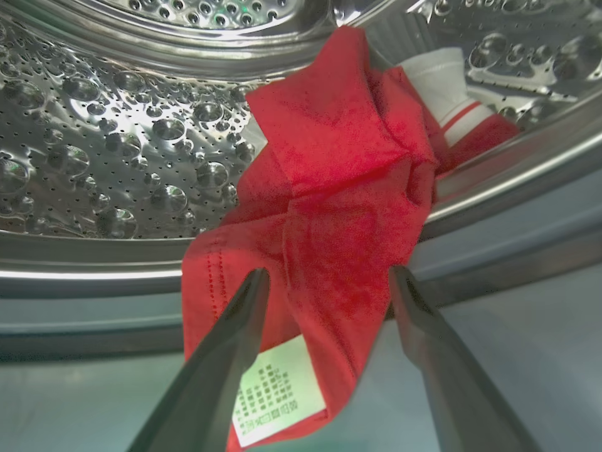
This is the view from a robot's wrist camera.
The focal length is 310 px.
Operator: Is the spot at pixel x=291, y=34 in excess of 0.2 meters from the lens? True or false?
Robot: true
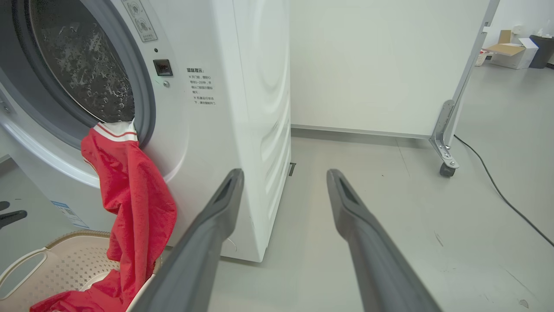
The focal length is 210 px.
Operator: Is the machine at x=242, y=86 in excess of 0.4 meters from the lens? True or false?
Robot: false
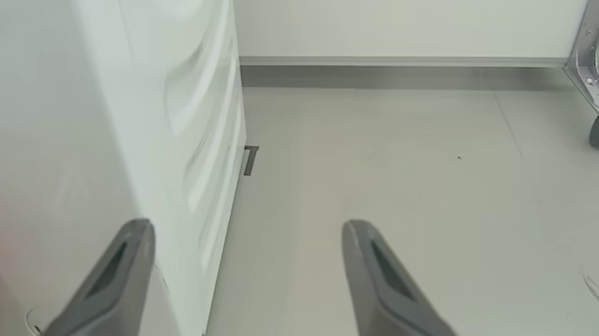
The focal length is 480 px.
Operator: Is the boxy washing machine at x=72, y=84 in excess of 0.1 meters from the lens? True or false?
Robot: true
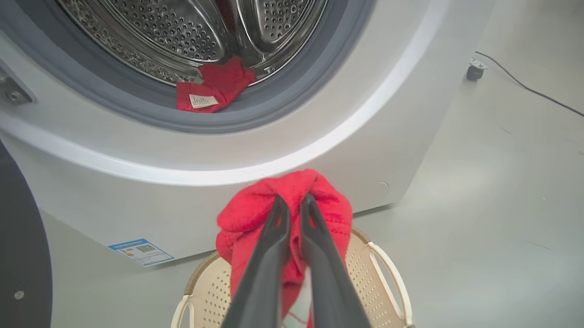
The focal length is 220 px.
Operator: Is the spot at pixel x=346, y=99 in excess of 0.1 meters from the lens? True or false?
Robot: true
